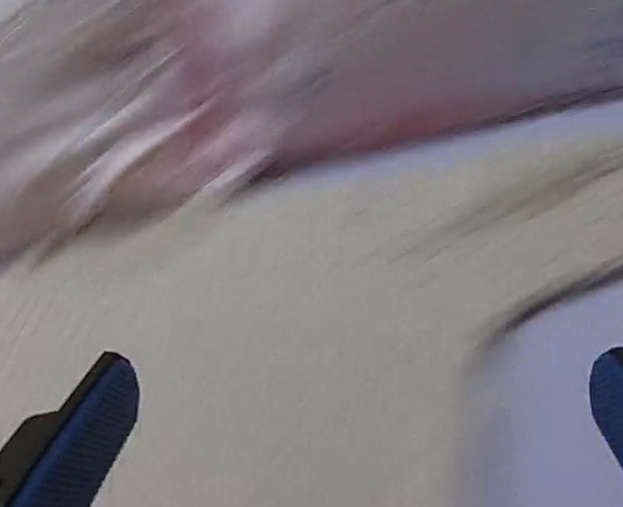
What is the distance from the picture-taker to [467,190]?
32.1cm

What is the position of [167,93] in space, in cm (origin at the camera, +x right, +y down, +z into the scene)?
(-11.7, -12.5, 41.5)

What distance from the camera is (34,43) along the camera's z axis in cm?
38.9

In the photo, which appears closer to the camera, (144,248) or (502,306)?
(502,306)

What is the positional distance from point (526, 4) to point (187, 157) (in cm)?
28.1

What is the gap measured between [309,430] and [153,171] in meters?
0.28

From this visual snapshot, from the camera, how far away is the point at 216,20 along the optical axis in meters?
0.41

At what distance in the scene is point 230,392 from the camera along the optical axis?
0.24 meters

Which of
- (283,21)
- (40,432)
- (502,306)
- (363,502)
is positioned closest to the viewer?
(40,432)

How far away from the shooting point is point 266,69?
1.311 feet

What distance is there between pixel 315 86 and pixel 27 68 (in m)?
0.24

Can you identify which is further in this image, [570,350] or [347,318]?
[347,318]

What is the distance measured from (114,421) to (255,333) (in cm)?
16.7

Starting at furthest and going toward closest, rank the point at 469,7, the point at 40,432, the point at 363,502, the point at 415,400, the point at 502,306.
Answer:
the point at 469,7
the point at 502,306
the point at 415,400
the point at 363,502
the point at 40,432

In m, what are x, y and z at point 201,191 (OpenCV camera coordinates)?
(-0.088, -0.048, 0.428)

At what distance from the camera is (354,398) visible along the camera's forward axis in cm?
21.3

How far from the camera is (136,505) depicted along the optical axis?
0.20 metres

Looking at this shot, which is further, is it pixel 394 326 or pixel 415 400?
pixel 394 326

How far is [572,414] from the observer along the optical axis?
179mm

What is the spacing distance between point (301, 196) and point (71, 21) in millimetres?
241

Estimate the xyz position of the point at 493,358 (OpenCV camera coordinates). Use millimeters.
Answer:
(74, 44, 214)

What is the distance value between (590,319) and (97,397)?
0.20m

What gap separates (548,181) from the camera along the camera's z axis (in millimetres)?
299
